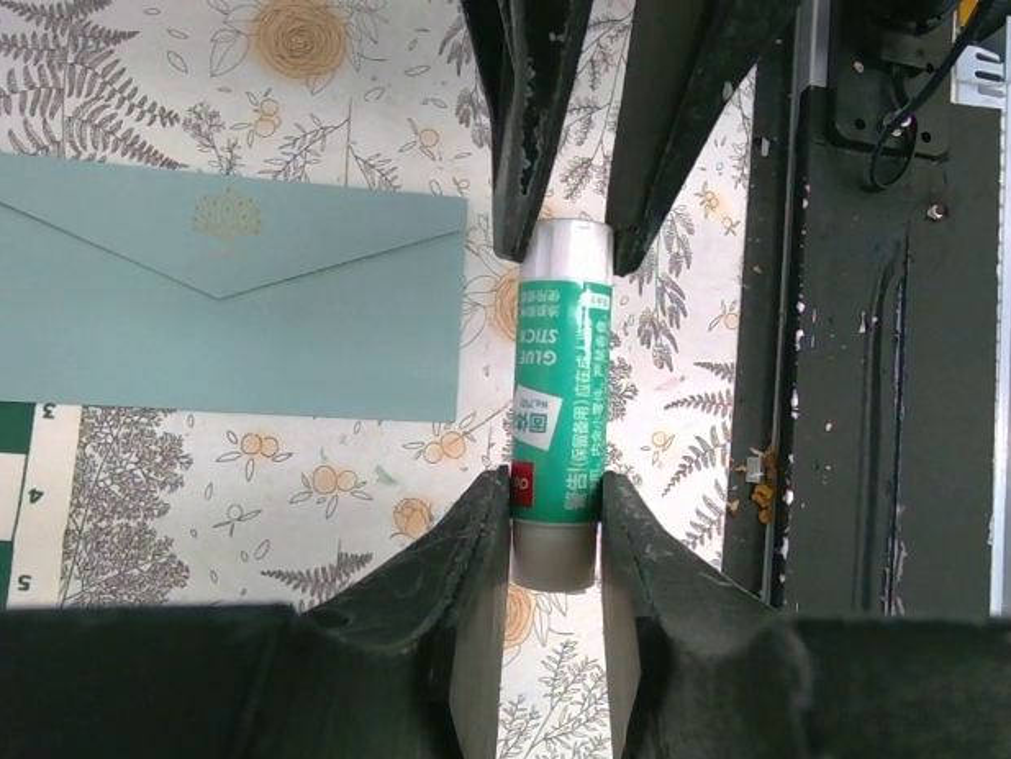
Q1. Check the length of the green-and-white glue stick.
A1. 7.2 centimeters.

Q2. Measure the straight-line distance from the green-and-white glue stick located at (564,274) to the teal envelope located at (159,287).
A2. 26.2 centimeters.

